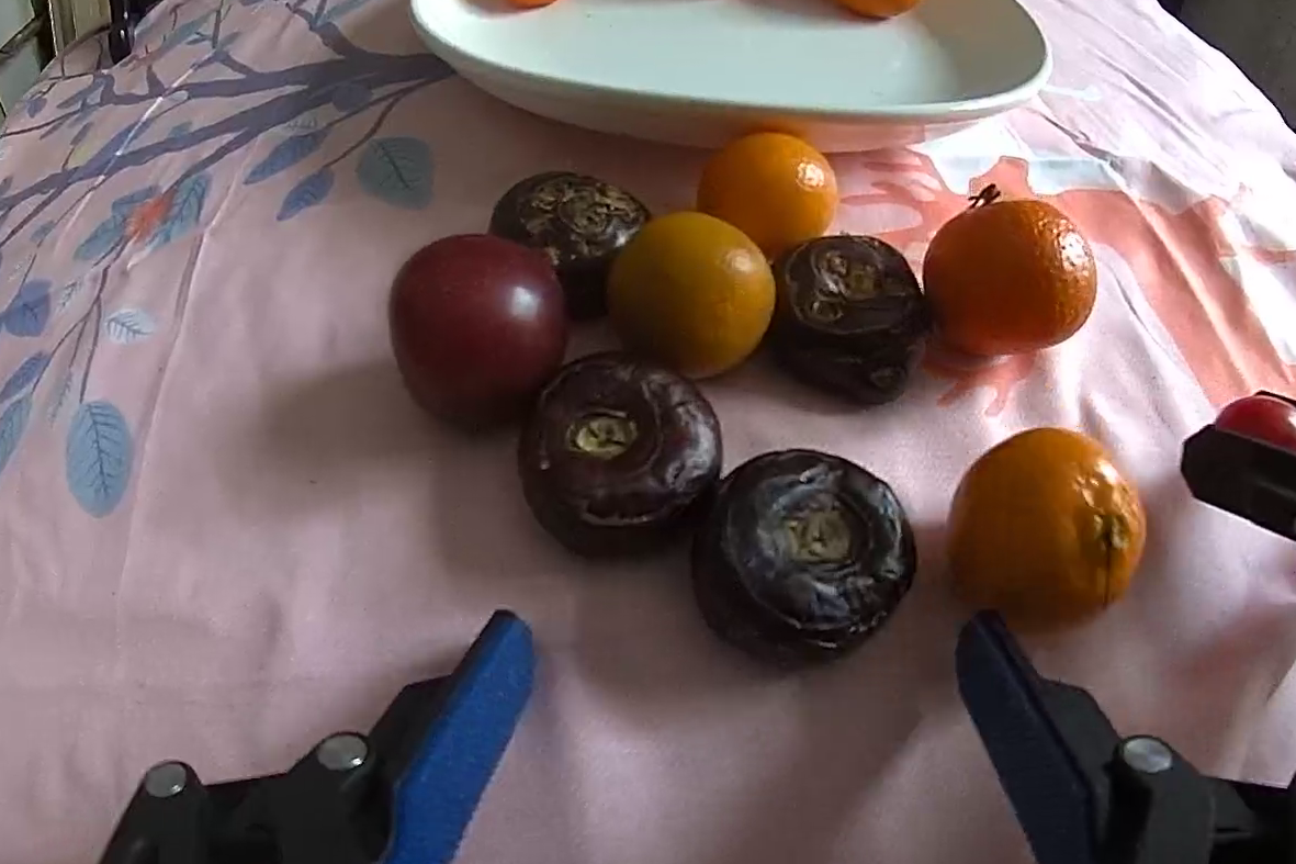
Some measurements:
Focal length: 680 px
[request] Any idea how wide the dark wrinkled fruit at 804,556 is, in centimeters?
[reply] 4cm
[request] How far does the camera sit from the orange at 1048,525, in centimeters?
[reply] 11cm
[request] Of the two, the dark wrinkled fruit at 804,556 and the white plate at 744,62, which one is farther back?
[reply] the white plate
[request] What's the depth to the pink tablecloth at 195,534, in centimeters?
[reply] 12cm
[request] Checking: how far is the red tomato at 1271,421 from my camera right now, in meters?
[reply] 0.13m
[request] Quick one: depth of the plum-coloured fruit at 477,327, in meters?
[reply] 0.12m
